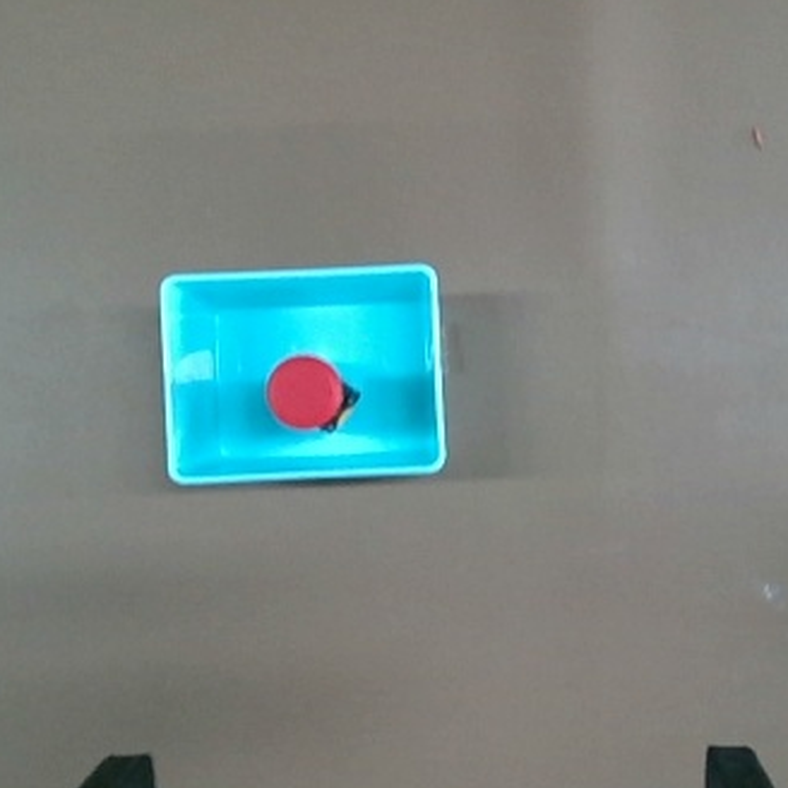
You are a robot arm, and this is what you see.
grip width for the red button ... 0.039 meters
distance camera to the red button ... 0.480 meters
